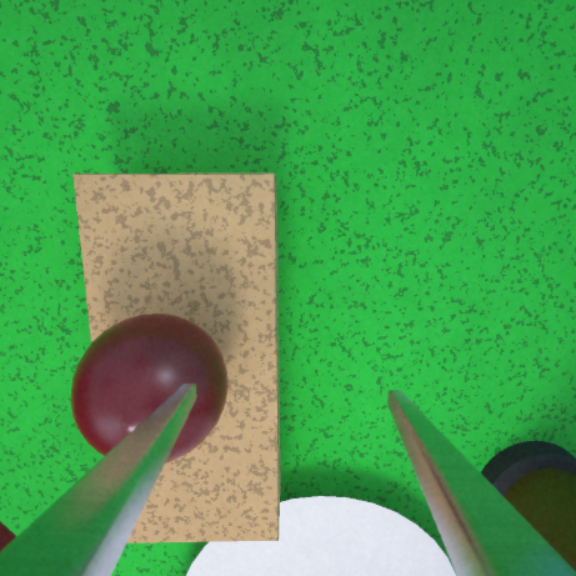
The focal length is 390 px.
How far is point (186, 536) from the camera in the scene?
0.862 feet

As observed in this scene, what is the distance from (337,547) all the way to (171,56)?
15.51 inches

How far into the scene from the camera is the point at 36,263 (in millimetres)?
285

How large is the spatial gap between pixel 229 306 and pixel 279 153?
0.375ft

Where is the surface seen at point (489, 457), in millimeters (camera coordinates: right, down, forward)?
(163, 138, 316)

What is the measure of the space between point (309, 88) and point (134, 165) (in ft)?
0.43

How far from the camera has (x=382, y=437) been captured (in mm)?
313

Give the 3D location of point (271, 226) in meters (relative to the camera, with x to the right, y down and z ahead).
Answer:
(-0.009, -0.035, 0.222)

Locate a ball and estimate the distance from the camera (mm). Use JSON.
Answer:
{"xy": [145, 379], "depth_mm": 167}

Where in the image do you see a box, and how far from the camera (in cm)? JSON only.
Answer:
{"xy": [226, 291], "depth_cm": 22.9}

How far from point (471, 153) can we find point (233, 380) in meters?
0.22

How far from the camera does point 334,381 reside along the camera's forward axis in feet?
0.99

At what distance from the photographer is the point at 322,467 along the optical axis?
318 millimetres

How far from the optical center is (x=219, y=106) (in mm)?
263

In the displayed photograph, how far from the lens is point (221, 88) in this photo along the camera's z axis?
26.1cm

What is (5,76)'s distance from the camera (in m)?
0.26
